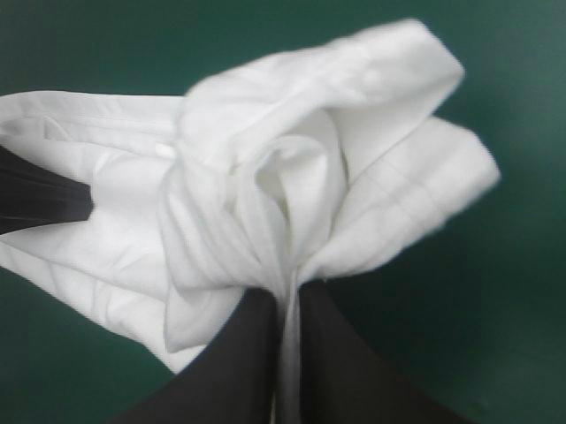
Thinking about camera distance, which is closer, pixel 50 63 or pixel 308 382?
pixel 308 382

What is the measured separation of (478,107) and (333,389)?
118mm

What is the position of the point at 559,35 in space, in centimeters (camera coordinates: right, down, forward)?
(8.6, -4.8, 13.6)

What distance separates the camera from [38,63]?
1.051 ft

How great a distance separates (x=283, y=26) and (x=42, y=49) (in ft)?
0.695

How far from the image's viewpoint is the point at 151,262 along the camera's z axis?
236 mm

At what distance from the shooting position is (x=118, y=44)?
26.5 centimetres

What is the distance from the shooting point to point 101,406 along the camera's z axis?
29.2 centimetres

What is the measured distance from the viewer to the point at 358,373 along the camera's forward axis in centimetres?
7.4

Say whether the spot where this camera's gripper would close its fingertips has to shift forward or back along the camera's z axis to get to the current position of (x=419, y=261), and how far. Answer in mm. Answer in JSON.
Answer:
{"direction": "forward", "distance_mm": 45}

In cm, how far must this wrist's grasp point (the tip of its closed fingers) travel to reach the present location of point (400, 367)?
7.7

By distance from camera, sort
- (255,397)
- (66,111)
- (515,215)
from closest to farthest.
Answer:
(255,397), (515,215), (66,111)

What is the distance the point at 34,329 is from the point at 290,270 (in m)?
0.306

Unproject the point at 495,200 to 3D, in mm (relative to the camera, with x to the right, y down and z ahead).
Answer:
(73, 3, 150)

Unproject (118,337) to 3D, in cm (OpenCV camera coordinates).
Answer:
(-10.2, 9.2, 27.6)

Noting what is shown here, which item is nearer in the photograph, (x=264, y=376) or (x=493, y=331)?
(x=264, y=376)

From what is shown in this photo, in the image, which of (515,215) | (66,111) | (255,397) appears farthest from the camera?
(66,111)

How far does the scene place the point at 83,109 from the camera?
28.1cm

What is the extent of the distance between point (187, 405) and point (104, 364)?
260 mm

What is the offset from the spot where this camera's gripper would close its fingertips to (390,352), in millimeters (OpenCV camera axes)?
(42, 32, 53)

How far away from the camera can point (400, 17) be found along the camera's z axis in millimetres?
165

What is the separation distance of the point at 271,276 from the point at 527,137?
0.318 ft

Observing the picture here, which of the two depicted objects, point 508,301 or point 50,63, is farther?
point 50,63

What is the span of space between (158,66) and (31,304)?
0.219 m

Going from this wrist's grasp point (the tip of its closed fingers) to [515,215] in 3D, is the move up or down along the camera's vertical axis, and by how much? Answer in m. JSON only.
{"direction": "up", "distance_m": 0.024}

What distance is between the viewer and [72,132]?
0.938 feet

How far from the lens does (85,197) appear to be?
0.880 ft
